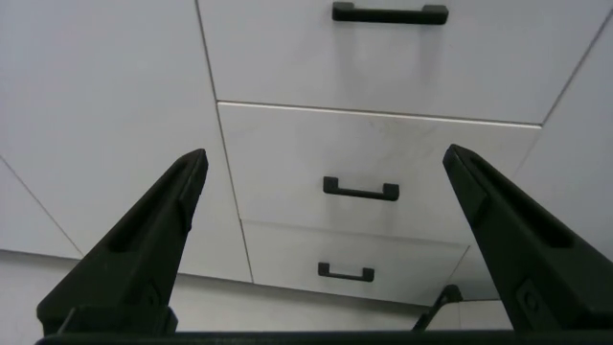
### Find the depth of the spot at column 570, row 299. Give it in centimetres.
6.9 cm

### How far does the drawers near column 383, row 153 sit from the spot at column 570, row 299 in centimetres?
32.0 cm

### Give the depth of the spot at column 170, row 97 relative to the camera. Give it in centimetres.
37.7 cm

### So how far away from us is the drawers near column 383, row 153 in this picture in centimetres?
38.2 cm

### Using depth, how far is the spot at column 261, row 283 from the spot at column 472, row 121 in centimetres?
49.4 cm

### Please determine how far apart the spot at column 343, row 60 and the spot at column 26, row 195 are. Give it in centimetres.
60.4 cm

